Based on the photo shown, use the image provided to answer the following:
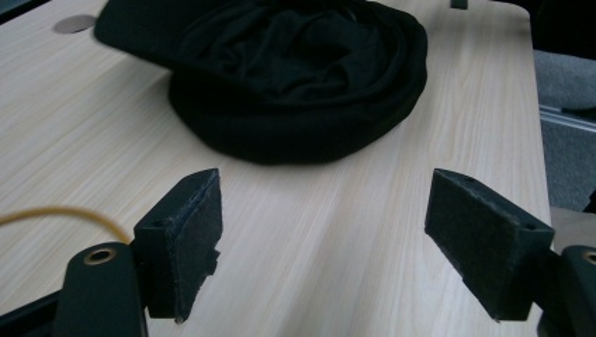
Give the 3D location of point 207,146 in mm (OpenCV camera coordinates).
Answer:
(-73, -18, 247)

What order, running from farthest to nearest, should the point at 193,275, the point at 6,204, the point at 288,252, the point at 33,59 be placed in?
1. the point at 33,59
2. the point at 6,204
3. the point at 288,252
4. the point at 193,275

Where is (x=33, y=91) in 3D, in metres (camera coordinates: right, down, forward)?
(-0.257, -0.075, 0.293)

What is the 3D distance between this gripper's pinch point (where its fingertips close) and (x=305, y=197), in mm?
104

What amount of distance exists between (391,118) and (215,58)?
0.532 feet

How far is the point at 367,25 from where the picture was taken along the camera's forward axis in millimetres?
279

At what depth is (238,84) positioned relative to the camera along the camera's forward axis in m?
0.219

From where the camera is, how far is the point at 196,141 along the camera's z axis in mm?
251

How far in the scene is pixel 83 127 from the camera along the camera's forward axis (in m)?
0.263

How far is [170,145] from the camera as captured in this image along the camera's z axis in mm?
248

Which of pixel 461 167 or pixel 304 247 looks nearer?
pixel 304 247

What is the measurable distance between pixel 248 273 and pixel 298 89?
0.136 meters

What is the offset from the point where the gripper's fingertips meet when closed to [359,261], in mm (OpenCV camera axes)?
(28, 50, 73)

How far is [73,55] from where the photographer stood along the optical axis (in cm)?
33.3

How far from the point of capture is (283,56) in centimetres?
29.3

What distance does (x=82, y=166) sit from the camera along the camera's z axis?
9.29 inches

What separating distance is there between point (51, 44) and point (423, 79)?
0.403 meters

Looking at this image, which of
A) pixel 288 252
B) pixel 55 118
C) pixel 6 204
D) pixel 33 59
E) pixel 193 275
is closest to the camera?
pixel 193 275

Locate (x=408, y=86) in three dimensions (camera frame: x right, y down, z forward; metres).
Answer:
(0.077, -0.058, 0.213)

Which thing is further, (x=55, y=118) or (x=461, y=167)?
(x=55, y=118)

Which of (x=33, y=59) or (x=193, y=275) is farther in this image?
(x=33, y=59)

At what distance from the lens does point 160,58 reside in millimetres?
209

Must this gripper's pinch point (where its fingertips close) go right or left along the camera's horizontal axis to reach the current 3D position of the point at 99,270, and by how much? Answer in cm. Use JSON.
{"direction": "left", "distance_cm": 4.9}

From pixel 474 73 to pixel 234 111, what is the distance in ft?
0.796

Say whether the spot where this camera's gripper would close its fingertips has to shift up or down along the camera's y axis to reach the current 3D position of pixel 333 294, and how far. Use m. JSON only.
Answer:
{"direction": "down", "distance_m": 0.065}

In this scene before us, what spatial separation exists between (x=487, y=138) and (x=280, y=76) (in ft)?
0.588

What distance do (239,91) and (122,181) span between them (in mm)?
110
